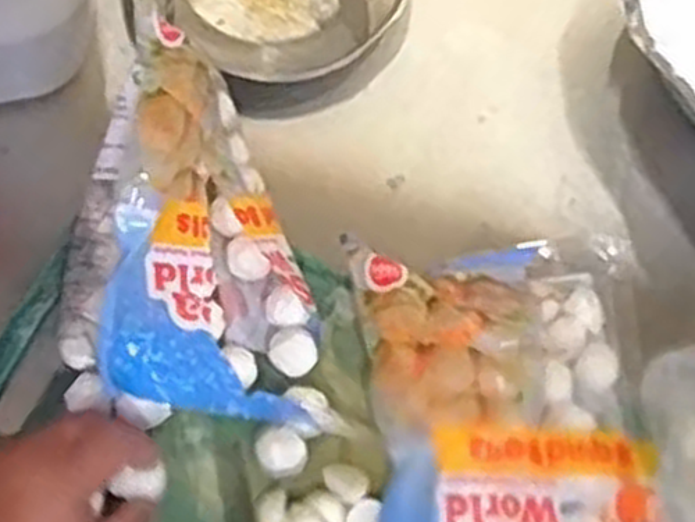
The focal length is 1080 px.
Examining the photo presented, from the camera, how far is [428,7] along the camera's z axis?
798 millimetres

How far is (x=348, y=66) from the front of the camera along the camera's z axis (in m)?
0.768

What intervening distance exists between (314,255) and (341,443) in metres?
0.120

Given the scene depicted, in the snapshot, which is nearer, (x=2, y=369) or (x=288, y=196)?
(x=2, y=369)

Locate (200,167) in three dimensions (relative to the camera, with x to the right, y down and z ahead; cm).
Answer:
(-8.7, -5.6, 64.1)

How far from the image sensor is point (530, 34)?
0.798 m

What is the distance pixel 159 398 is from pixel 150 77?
0.179 meters

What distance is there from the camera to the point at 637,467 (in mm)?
660

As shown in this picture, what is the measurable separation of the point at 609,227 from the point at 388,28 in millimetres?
203

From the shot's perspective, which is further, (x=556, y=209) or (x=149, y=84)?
(x=556, y=209)

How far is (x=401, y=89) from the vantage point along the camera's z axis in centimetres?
76.9

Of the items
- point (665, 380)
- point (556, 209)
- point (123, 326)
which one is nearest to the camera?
point (123, 326)

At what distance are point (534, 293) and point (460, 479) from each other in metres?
0.130

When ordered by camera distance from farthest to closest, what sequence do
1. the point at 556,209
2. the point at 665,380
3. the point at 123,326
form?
the point at 556,209 > the point at 665,380 > the point at 123,326

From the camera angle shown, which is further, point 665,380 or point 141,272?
point 665,380

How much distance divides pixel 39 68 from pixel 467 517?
0.381 metres

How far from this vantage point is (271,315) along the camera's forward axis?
0.655 metres

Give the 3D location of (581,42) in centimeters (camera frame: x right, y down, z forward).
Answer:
(16.5, -15.6, 80.1)

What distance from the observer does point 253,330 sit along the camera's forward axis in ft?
2.151

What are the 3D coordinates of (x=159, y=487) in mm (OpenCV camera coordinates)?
(-106, 128, 606)

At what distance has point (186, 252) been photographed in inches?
24.51

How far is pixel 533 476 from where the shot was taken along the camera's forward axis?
2.073ft

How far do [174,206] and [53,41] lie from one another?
0.468ft
